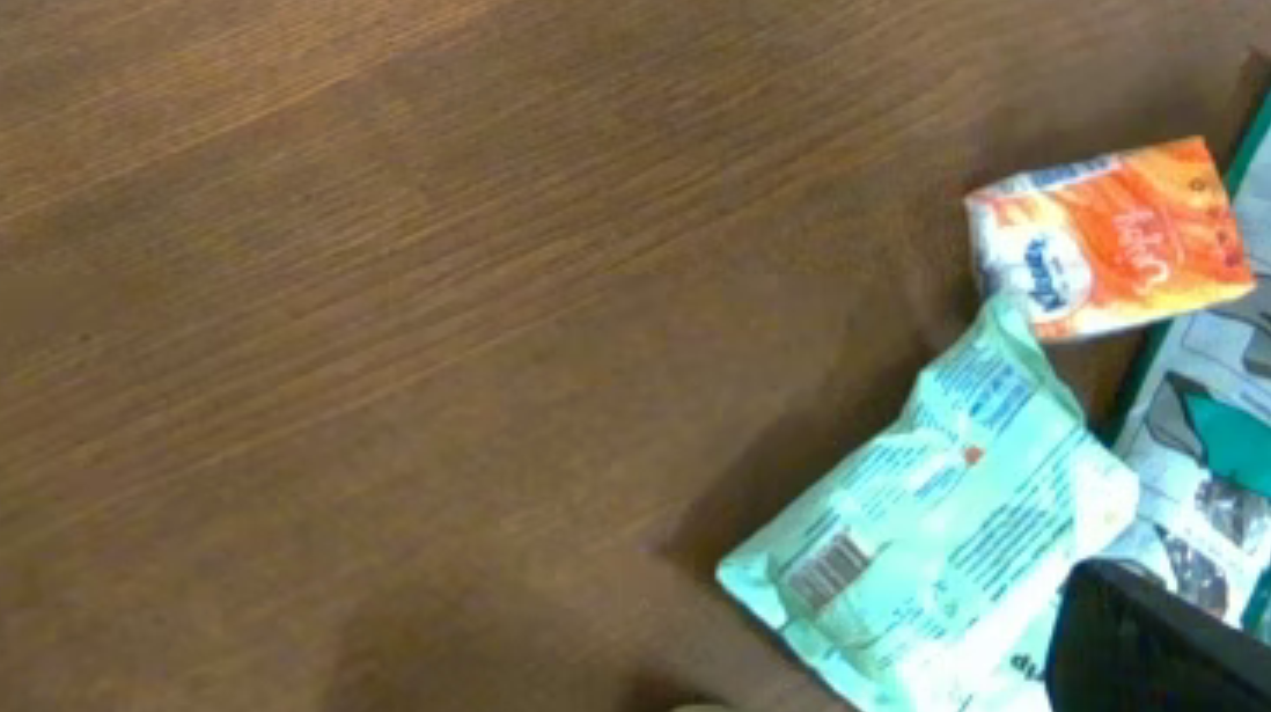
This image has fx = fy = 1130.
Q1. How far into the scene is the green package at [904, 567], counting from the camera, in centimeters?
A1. Maybe 34.0 cm.

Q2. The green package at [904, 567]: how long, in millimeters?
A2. It's 112 mm long.

